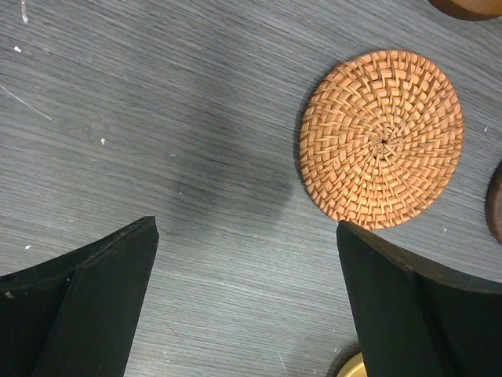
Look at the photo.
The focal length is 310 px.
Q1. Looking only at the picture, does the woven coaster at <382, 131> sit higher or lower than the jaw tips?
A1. higher

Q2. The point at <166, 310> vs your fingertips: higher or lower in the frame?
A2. lower

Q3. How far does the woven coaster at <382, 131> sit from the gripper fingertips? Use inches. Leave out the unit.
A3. 3.9

